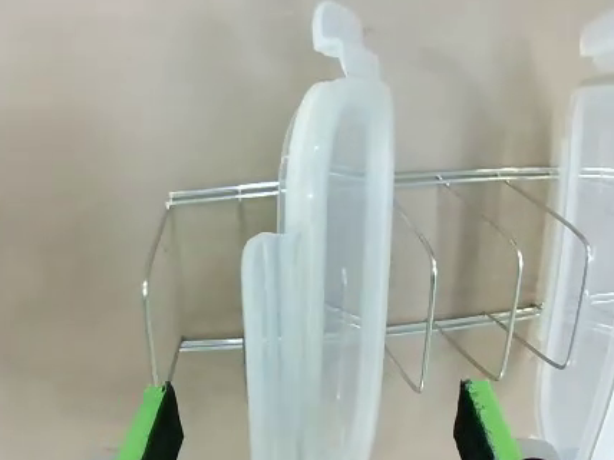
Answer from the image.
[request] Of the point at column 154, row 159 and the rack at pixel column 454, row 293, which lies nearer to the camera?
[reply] point at column 154, row 159
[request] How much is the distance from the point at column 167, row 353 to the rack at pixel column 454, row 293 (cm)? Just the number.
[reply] 17.7
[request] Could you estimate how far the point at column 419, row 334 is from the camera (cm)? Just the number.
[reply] 31.1
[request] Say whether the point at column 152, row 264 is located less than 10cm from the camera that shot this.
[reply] nope
